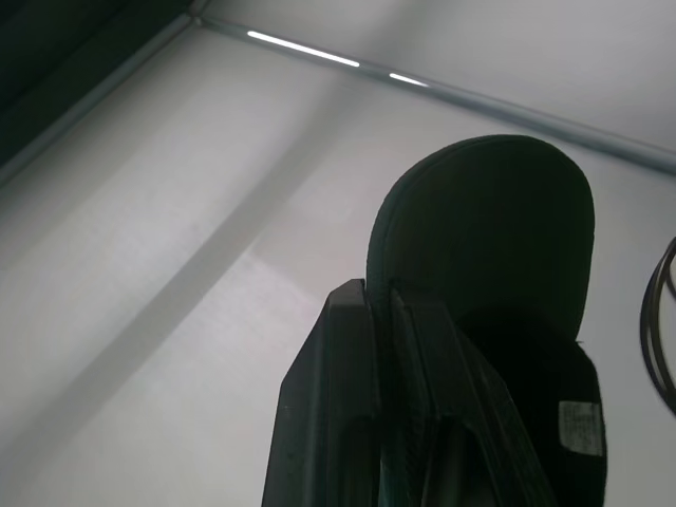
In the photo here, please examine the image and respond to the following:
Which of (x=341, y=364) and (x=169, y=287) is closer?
(x=341, y=364)

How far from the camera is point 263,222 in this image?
87.1 cm

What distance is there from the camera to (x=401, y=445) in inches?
2.69

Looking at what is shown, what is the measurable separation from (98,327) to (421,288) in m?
0.93

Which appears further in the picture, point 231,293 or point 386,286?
point 231,293

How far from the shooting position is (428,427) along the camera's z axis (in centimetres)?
6.3

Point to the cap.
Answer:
(495,264)

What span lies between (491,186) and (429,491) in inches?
3.04

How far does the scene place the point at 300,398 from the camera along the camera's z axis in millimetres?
65

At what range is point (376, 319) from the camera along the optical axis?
0.09 meters

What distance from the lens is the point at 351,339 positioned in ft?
0.23

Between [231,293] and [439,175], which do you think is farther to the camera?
[231,293]

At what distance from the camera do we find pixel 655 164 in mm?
695

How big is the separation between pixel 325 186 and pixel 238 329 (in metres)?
0.34

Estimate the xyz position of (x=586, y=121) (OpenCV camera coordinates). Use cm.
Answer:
(46.1, -24.6, 76.4)

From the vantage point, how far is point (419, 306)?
0.08 metres

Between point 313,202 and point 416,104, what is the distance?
309 mm

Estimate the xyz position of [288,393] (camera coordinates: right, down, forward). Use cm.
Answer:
(-0.8, 2.3, 6.8)
